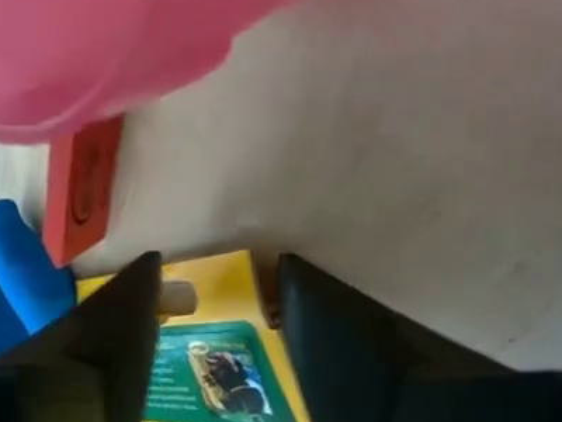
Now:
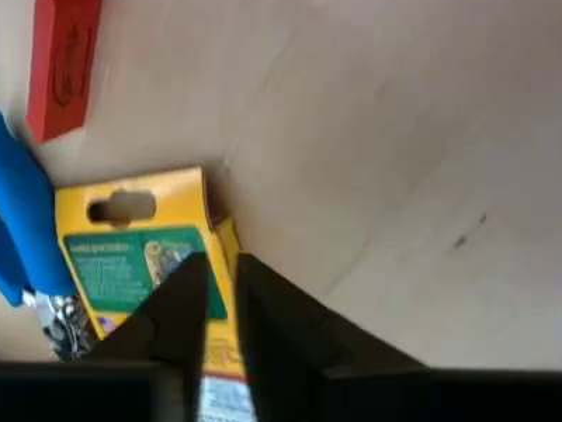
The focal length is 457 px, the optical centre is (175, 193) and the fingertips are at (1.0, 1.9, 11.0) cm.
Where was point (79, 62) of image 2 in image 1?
[100, 178]
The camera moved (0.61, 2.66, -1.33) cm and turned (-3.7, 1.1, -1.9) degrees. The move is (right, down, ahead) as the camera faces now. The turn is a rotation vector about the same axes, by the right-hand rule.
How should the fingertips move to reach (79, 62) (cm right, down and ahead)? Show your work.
In image 1: (100, 178)
Lens distortion: small
With the camera's turn undone = (100, 178) rotated by (3.7, -1.1, 1.9) degrees = (92, 146)
Disparity in y = 146 - 62 = 84 px
Pixels from centre = 146 - 193 = -47 px
Depth = (focal length × move down - pixels from centre × move ahead) / disparity = (457 × 2.66 - (-47) × (-1.33)) / 84 = (1215.62 - 62.51) / 84 = 1153.11 / 84 = 13.7 cm
Right of the camera = (x - centre x) × depth / focal length = (79 - 175) × 13.7 / 457 = -2.9 cm
Down from the camera = (y - centre y) × depth / focal length = (62 - 193) × 13.7 / 457 = -3.9 cm
Offset = (right, down, depth) - fingertips = (-2.9, -3.9, 13.7) - (1.0, 1.9, 11.0) = (-3.9, -5.8, 2.7) cm
Between the fingers? no
